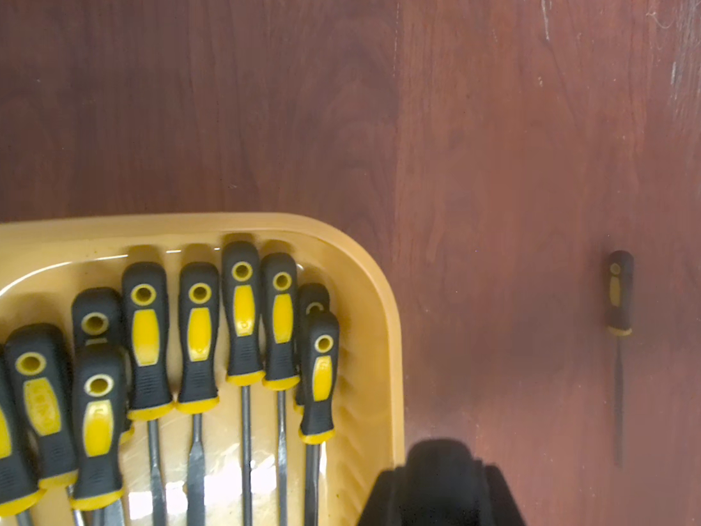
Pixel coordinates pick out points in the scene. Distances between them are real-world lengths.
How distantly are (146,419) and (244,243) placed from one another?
0.261 feet

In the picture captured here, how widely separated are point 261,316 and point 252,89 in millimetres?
100

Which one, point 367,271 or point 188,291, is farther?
point 188,291

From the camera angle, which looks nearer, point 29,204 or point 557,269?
point 29,204

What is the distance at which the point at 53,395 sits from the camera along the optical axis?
19.6cm

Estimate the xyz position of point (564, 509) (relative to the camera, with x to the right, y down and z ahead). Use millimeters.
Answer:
(170, 183, 322)

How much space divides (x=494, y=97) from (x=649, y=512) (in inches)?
15.04

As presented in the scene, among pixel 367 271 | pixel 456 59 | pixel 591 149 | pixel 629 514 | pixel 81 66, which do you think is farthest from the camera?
pixel 629 514

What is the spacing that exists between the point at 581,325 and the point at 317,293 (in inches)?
8.15

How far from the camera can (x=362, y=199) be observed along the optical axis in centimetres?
23.7

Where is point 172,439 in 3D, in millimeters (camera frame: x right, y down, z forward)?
(-78, 76, 227)

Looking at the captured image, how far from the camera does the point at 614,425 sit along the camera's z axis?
0.328 meters

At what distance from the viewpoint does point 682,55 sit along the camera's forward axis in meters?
0.295

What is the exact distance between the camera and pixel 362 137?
0.231 metres

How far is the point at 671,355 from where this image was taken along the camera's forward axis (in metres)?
0.340

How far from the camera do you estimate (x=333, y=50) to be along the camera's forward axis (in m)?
0.220

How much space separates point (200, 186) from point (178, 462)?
0.121 m

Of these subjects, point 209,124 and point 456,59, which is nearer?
point 209,124

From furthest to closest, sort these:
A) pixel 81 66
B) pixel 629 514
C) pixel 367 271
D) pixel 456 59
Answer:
pixel 629 514, pixel 456 59, pixel 81 66, pixel 367 271

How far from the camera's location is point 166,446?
0.742ft

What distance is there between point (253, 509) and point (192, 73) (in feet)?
0.666

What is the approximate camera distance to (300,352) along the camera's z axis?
0.221 m

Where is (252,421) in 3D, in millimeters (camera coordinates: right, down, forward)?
(-46, 74, 237)
